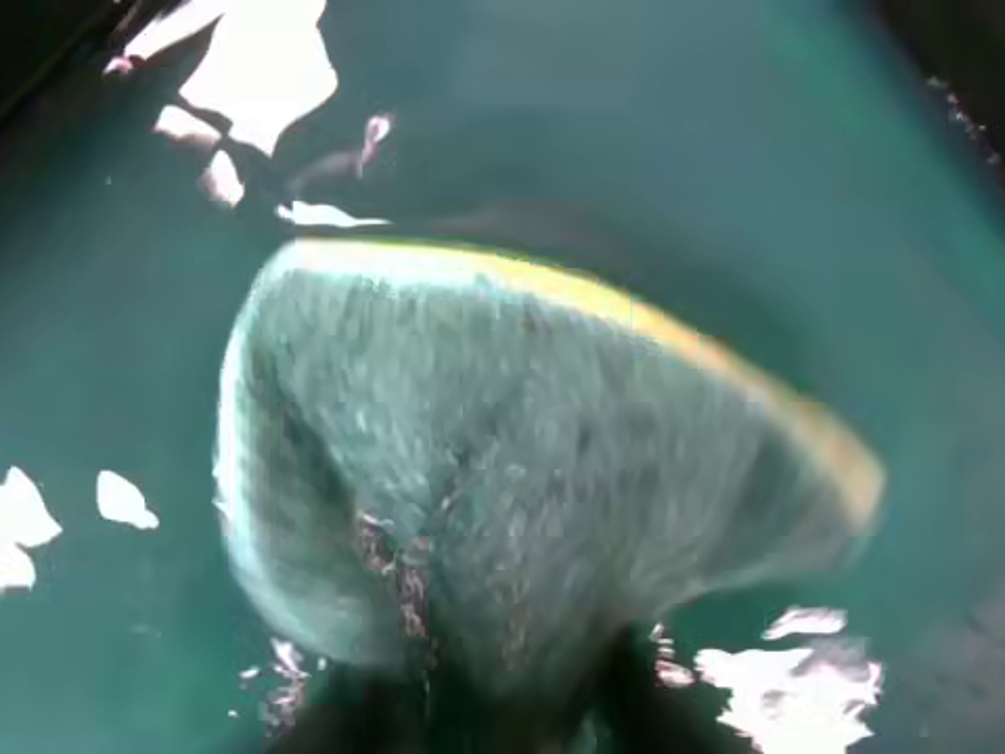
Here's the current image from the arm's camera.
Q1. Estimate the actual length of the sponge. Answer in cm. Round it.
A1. 9

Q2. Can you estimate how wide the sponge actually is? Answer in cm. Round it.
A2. 5

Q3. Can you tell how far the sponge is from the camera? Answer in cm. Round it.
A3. 8

